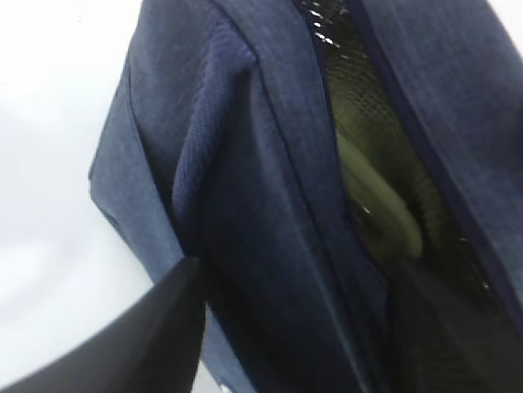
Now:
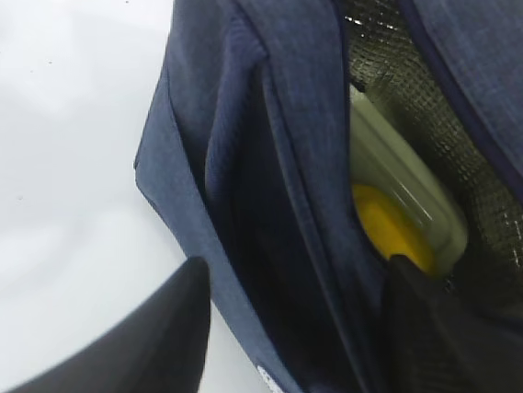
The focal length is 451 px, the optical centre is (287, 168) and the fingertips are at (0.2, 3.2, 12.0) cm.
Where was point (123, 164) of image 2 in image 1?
[78, 181]
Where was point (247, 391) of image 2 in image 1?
out of view
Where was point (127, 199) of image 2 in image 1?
[83, 216]
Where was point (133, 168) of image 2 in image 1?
[87, 180]
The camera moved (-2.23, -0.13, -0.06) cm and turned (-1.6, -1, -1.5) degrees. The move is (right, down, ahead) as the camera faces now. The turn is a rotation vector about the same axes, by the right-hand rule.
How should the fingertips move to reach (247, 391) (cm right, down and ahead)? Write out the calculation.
Match in image 1: out of view, so can't triangulate
Depth ≈ 21.3 cm
Right of the camera = (x − centre x) × depth / focal length = (247 − 287) × 21.3 / 451 = -1.9 cm
Down from the camera = (y − centre y) × depth / focal length = (391 − 168) × 21.3 / 451 = 10.5 cm
Offset = (right, down, depth) − fingertips = (-1.9, 10.5, 21.3) − (0.2, 3.2, 12.0) = (-2.1, 7.3, 9.3) cm
Between the fingers? no
